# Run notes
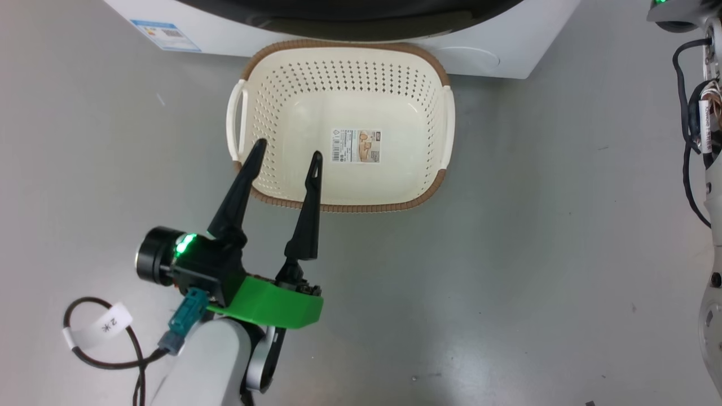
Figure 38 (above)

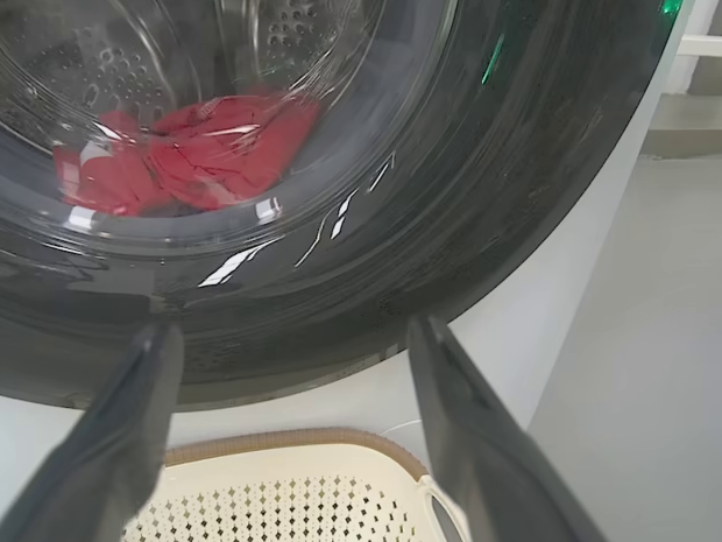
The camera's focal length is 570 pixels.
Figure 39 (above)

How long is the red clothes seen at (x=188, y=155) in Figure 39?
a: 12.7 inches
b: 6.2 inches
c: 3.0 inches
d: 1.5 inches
b

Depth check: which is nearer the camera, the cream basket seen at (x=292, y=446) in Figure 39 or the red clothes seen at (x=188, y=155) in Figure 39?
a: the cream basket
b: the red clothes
b

